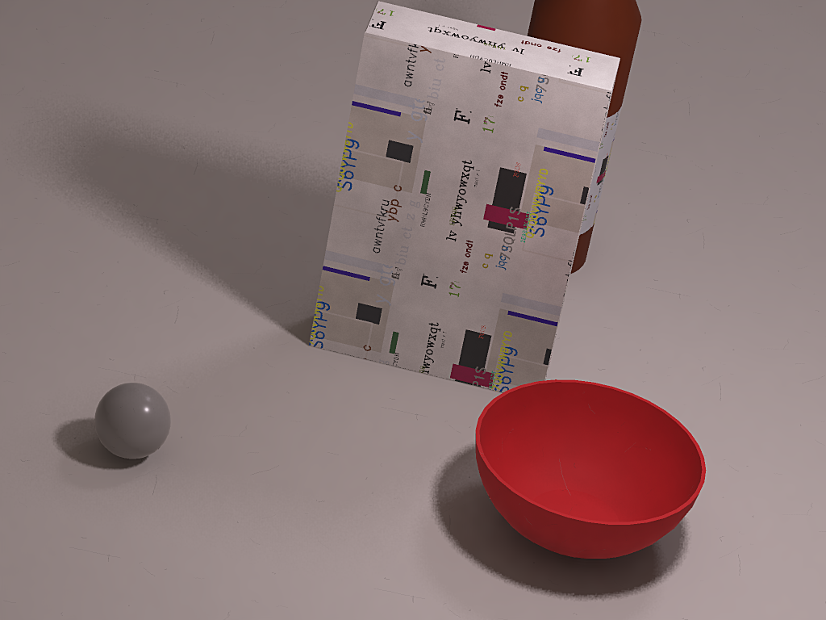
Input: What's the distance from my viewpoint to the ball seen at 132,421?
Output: approximately 2.37 m
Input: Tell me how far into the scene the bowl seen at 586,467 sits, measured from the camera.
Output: approximately 2.47 m
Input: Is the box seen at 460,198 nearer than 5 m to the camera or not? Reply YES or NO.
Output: YES
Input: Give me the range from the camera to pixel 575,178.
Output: approximately 2.43 m
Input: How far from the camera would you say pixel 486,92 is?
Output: approximately 2.41 m
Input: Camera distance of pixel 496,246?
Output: approximately 2.48 m
